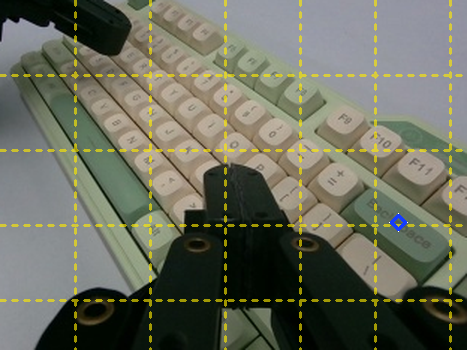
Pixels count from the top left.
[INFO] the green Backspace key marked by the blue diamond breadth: 1.7 centimetres
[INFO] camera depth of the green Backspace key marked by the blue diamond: 12.3 centimetres
